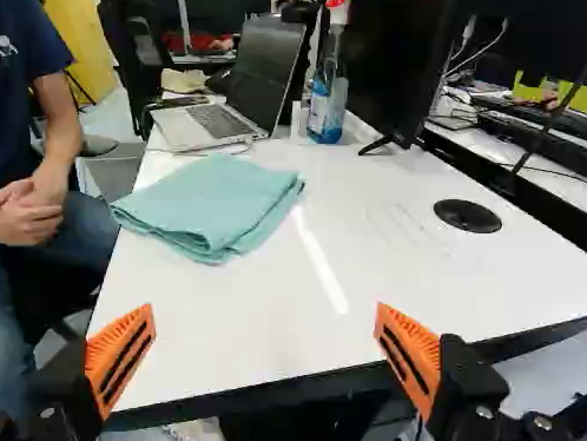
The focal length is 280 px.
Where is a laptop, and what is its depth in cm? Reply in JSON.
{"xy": [271, 43], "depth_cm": 65.0}
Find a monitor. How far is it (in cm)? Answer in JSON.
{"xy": [406, 20], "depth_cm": 45.7}
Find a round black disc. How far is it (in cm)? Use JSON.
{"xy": [470, 217], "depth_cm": 41.0}
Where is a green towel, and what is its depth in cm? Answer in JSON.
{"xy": [219, 205], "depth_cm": 41.8}
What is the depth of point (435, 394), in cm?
11.7
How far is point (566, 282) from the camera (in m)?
0.31
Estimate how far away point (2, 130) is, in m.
0.67
